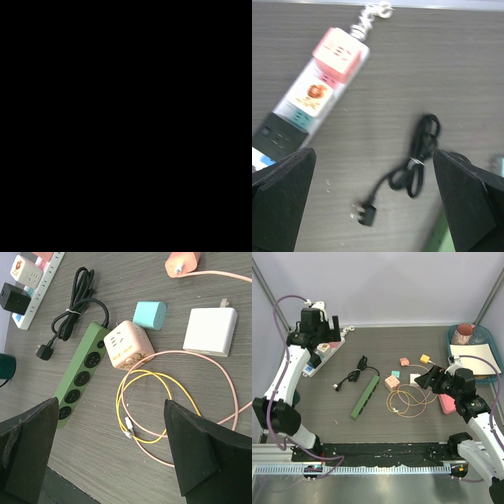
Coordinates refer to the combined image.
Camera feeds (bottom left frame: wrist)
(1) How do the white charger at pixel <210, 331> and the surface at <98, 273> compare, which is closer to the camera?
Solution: The white charger at pixel <210, 331>.
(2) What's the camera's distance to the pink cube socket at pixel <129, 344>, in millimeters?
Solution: 305 millimeters.
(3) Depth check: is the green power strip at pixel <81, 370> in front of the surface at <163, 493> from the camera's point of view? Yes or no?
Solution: No.
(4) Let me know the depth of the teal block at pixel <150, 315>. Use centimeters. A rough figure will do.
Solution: 32 centimeters.
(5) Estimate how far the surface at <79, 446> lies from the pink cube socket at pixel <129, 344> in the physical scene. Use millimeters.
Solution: 251 millimeters.
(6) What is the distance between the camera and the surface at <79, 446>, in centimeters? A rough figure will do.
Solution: 43 centimeters.
